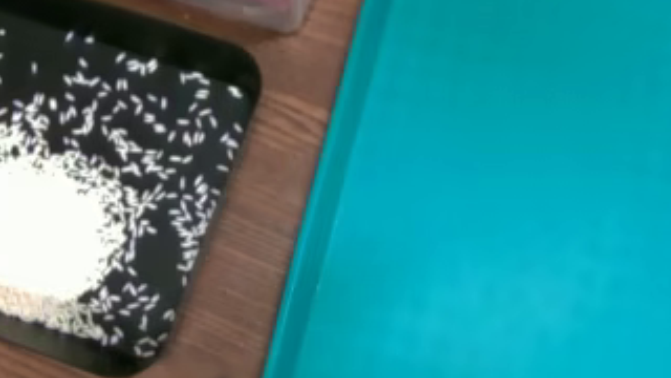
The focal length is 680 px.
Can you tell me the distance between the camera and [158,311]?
38.2 centimetres

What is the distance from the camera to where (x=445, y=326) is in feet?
1.24

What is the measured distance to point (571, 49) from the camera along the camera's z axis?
1.355 ft

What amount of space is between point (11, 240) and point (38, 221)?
0.02m

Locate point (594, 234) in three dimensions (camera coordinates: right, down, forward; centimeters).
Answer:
(14.9, 2.6, 38.8)

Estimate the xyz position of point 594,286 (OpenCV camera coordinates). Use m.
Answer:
(0.147, 0.055, 0.382)

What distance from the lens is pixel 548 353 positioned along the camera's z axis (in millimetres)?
374

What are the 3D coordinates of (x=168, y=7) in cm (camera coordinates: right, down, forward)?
(-10.3, -11.2, 42.3)

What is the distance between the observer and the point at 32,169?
402 millimetres

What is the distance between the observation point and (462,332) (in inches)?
14.88

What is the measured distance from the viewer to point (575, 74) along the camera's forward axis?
409mm

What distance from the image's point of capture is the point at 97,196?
0.40 meters

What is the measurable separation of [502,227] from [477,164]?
4.0 cm

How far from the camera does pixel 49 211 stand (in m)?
0.40

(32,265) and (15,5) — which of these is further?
(15,5)

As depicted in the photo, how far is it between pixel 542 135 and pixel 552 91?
2.9 cm

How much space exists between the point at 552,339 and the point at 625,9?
207mm

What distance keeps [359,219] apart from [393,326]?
0.208 ft

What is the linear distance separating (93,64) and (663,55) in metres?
0.35

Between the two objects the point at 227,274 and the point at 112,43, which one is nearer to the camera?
the point at 227,274
